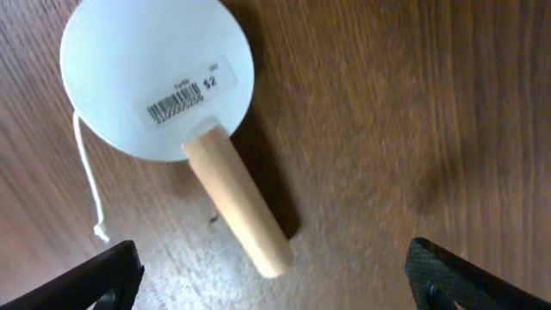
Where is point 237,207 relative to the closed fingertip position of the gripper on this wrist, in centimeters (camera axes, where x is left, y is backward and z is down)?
(1.3, -0.2, -1.6)

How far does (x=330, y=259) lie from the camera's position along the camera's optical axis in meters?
0.119

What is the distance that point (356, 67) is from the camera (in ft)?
0.308

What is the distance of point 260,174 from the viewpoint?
0.108 m

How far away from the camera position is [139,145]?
0.280ft

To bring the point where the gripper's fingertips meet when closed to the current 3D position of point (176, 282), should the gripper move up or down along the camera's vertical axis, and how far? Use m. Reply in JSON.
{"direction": "down", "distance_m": 0.024}

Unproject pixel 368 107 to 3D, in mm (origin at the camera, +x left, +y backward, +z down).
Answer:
(-32, -98, -17)

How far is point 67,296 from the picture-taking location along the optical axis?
63mm

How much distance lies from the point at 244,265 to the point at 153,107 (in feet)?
0.253

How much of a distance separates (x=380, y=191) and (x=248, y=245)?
0.054 m

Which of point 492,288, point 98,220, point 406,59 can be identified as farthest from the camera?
point 98,220

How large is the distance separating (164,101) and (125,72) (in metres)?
0.013

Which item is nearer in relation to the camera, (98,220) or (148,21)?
(148,21)

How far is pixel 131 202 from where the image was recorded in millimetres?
115

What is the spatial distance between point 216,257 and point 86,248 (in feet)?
0.193

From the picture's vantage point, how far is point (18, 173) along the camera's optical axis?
4.47 inches

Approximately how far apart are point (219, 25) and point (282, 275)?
0.102 m

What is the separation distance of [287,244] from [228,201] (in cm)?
3.0

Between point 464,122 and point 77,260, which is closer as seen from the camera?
point 464,122

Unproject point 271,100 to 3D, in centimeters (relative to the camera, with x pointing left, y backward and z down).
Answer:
(0.2, -9.9, -2.0)

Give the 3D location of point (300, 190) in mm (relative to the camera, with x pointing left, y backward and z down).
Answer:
(-9, -109, 14)

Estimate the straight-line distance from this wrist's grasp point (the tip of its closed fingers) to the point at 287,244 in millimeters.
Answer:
14

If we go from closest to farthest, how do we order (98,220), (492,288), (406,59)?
1. (492,288)
2. (406,59)
3. (98,220)

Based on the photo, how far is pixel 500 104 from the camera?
95 millimetres

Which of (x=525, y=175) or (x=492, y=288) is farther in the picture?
(x=525, y=175)

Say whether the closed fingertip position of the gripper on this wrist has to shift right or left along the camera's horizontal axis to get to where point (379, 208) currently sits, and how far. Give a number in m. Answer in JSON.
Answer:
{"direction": "right", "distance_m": 0.041}

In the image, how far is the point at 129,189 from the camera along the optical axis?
0.113 meters
